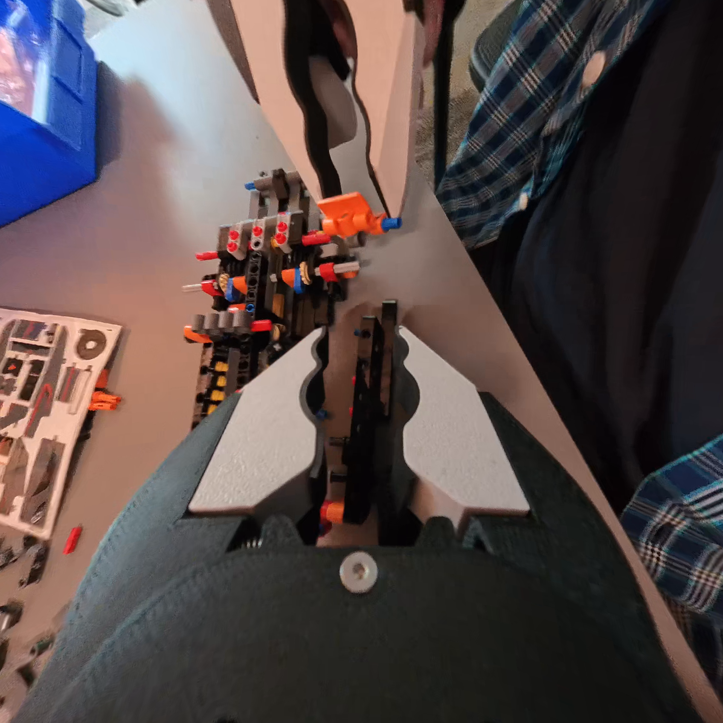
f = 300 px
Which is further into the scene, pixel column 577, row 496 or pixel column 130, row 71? Pixel column 130, row 71.
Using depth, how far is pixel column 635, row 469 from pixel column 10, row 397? Approximately 402 millimetres.
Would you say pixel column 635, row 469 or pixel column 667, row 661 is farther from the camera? Pixel column 635, row 469.
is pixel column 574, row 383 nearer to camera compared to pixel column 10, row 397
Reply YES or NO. YES.
